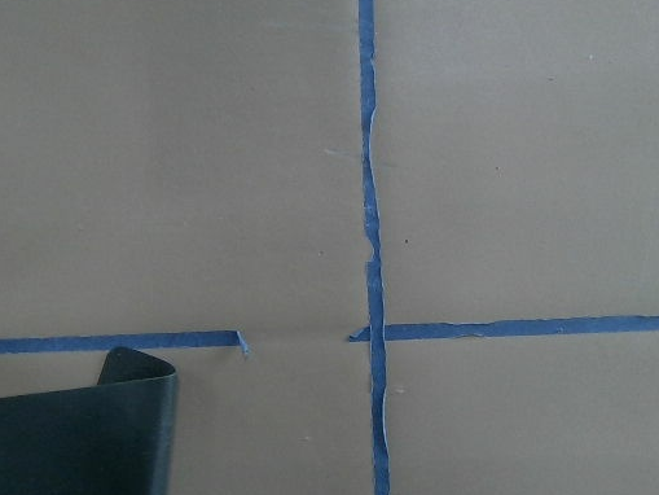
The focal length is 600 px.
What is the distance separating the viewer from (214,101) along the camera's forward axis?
0.40 m

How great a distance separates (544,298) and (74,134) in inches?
12.74

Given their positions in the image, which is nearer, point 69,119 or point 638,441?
point 638,441

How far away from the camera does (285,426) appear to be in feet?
1.25

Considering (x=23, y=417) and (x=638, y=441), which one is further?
(x=23, y=417)

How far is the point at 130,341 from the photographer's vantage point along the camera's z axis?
0.39 metres

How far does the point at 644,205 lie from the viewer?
0.36m

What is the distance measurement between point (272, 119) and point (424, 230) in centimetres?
12.2

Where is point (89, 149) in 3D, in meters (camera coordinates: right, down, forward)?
(-0.158, -0.065, 0.403)

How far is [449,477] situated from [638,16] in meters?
0.31

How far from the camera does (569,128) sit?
1.221ft

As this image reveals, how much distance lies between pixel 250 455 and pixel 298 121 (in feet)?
0.71

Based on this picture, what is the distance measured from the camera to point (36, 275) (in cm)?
40.2

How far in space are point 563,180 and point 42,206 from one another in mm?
339

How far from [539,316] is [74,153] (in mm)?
319

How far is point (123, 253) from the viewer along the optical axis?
0.40 m

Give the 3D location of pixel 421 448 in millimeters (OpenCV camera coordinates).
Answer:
(57, 125, 370)

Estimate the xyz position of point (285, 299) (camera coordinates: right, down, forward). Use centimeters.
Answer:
(-2.8, 3.4, 38.4)

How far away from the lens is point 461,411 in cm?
36.9

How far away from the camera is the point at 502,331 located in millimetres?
369

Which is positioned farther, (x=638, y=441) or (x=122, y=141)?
(x=122, y=141)
